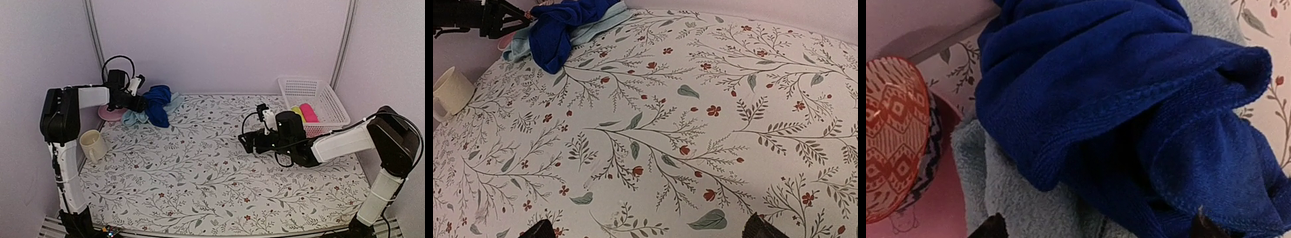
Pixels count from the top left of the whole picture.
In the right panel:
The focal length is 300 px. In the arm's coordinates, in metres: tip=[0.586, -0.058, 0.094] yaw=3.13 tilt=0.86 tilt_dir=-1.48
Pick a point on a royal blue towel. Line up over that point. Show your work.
Royal blue towel: pixel (1118, 87)
Spot straight below the gripper: (1108, 225)
Gap right in the picture ~ 0.007 m
Gap up in the picture ~ 0.055 m
Picture right, in the arm's axes = (cos(yaw), sin(yaw)) = (cos(3.13), sin(3.13)) = (-1.000, 0.012)
Picture up, in the arm's axes = (-sin(yaw), cos(yaw)) = (-0.012, -1.000)
Move = gap right * picture right + gap up * picture up = 0.007 * (-1.000, 0.012) + 0.055 * (-0.012, -1.000) = (-0.008, -0.055) m
Goal = tip + move = (0.586, -0.058) + (-0.008, -0.055) = (0.578, -0.113) m
Distance to move = sqrt((-0.008)**2 + (-0.055)**2) = 0.056 m
Lined up to begin with (within 0.02 m)? 0.056 >= 0.02, so no
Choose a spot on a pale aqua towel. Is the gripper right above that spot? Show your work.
Pale aqua towel: pixel (1035, 225)
Spot straight below the gripper: (1108, 225)
Gap right in the picture ~ -0.032 m
Gap up in the picture ~ 0.000 m
Picture right, in the arm's axes = (cos(yaw), sin(yaw)) = (cos(3.13), sin(3.13)) = (-1.000, 0.012)
Picture up, in the arm's axes = (-sin(yaw), cos(yaw)) = (-0.012, -1.000)
Move = gap right * picture right + gap up * picture up = -0.032 * (-1.000, 0.012) + 0.000 * (-0.012, -1.000) = (0.032, 0.000) m
Goal = tip + move = (0.586, -0.058) + (0.032, 0.000) = (0.618, -0.058) m
Distance to move = sqrt(0.032**2 + 0.000**2) = 0.032 m
Lined up (within 0.02 m)? 0.032 >= 0.02, so no
